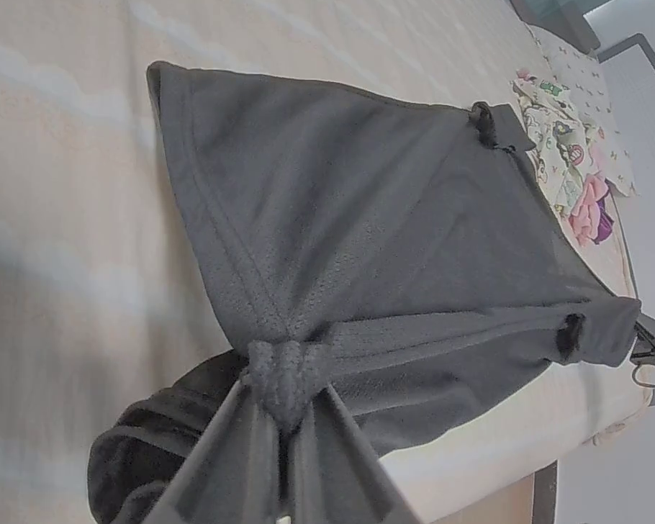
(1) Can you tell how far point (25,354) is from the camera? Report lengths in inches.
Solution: 4.4
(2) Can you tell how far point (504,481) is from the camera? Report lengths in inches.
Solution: 13.0
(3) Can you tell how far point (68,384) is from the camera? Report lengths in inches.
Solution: 4.8
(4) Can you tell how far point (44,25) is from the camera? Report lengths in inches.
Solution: 5.0
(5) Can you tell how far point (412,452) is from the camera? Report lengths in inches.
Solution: 9.6
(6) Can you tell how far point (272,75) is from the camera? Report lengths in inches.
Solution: 9.0
